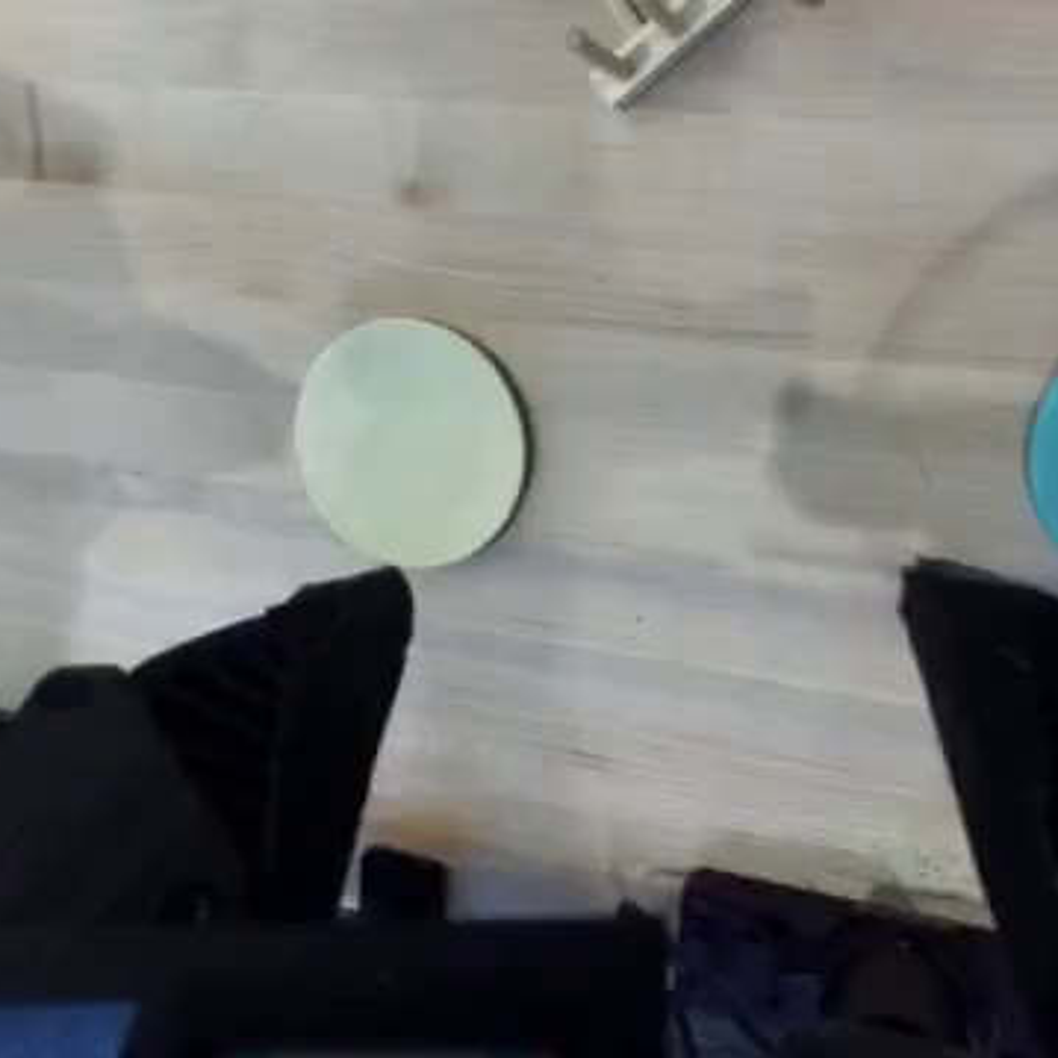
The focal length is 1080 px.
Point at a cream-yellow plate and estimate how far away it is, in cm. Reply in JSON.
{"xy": [411, 417], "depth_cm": 49.6}
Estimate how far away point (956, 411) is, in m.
0.431
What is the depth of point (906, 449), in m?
0.439
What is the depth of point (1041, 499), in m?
0.424
